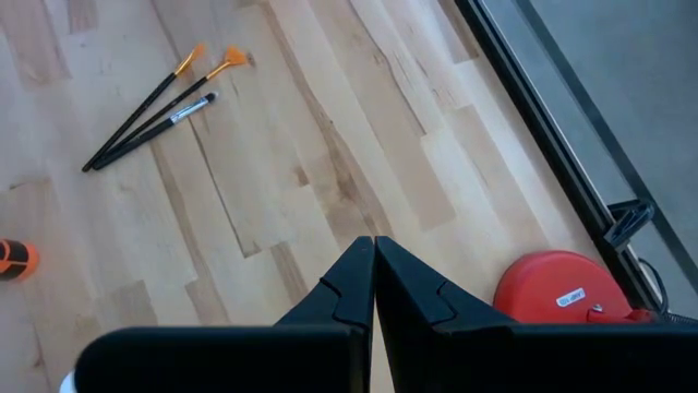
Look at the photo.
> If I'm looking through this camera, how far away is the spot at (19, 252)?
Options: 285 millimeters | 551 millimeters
285 millimeters
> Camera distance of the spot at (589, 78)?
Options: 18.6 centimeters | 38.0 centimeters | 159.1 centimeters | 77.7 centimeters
159.1 centimeters
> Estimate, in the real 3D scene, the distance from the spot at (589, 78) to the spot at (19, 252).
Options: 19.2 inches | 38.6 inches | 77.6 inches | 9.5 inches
77.6 inches
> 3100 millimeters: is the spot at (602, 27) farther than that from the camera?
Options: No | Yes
No
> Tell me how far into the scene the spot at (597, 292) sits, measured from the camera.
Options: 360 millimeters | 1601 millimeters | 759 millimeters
360 millimeters
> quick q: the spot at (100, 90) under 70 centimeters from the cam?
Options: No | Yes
Yes
